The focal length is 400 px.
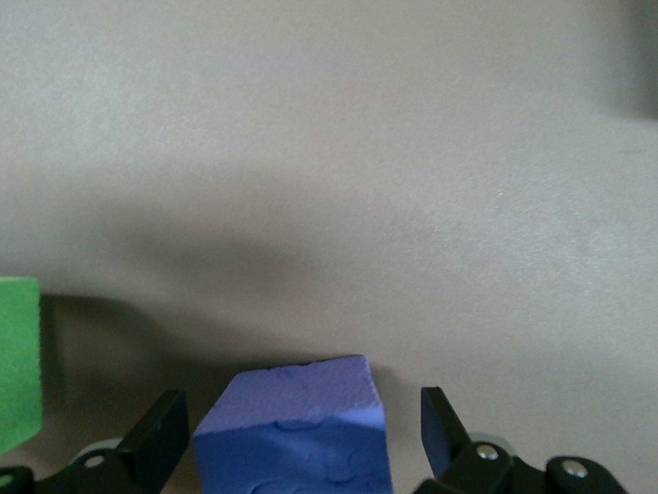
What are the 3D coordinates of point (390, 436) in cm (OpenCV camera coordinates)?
(2.6, 8.4, 17.6)

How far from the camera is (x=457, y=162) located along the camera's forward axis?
0.176m

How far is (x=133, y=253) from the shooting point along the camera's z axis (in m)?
0.178

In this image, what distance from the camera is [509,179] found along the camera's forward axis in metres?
0.175

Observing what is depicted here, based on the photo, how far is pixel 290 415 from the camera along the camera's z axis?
0.122 metres

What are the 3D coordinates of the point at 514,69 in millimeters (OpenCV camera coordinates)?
(81, -80, 175)

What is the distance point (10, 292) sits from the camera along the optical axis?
146 mm

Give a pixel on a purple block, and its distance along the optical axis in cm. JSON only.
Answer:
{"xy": [299, 437], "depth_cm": 11.8}

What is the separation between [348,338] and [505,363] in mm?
71

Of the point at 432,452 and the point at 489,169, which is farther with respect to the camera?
the point at 489,169

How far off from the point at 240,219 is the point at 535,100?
0.464 ft

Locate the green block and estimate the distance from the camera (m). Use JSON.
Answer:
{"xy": [19, 372], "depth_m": 0.149}

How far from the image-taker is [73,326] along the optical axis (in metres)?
0.178

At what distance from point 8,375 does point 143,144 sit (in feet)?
0.342

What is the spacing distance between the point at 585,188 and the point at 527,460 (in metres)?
0.123

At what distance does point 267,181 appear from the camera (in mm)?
177

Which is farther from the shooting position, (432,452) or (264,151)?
(264,151)

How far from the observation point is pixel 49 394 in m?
0.178

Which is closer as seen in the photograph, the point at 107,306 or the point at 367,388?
the point at 367,388
